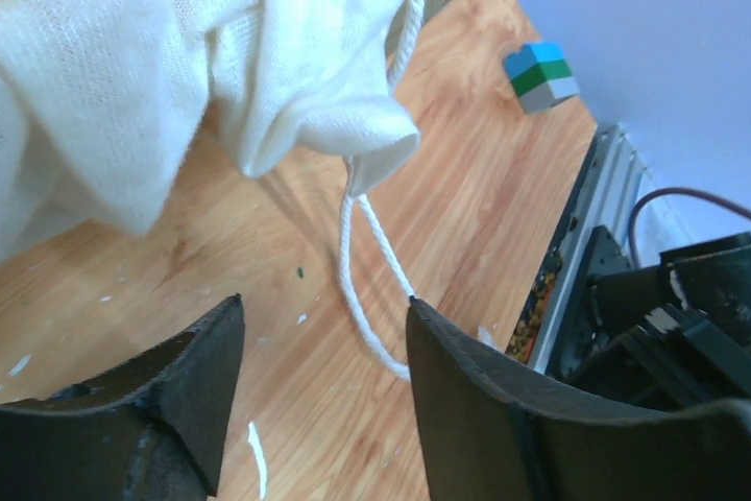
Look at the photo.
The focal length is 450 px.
Are the gripper fingertips closer than 0.2 meters to the small blue-green block located at x=537, y=52?

no

